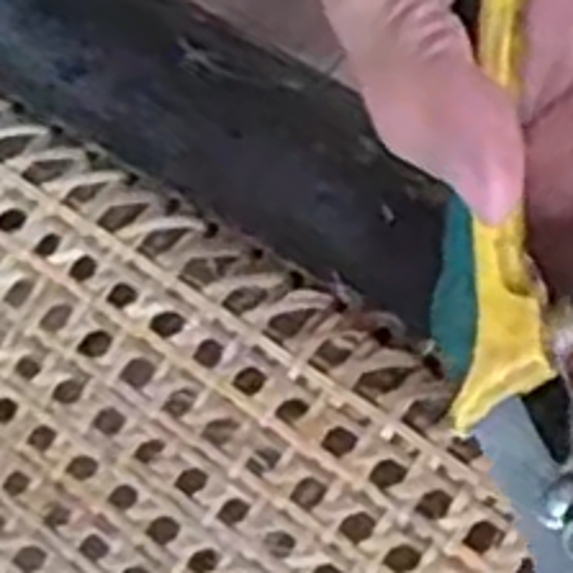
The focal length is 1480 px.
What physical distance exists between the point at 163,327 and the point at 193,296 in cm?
1.1

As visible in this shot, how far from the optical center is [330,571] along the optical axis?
32.3cm

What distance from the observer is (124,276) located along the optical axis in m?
0.353

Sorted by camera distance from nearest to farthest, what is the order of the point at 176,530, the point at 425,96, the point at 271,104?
the point at 425,96
the point at 176,530
the point at 271,104

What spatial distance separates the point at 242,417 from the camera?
0.337 meters

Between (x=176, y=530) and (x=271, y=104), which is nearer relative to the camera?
(x=176, y=530)

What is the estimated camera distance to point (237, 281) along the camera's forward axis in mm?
343

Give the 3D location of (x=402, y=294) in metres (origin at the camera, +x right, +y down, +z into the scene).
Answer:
(0.026, 0.002, 0.337)

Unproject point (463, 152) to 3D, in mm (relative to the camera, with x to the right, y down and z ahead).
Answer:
(33, -25, 276)

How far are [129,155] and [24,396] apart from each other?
0.063m

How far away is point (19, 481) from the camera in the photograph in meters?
0.355

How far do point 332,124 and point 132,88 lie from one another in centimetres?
5.1

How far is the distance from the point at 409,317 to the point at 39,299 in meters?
0.090

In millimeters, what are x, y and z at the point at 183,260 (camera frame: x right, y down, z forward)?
(-24, -6, 348)

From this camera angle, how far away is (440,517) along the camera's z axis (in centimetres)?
31.6

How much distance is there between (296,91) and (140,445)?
4.02 inches

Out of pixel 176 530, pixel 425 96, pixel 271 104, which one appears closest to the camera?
pixel 425 96

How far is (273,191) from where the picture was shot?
0.357 meters

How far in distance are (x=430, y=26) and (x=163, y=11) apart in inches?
5.06

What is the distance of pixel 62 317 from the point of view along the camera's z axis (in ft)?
1.173

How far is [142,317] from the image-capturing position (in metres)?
0.350

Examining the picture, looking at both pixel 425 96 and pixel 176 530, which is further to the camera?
pixel 176 530

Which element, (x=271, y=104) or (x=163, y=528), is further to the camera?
(x=271, y=104)
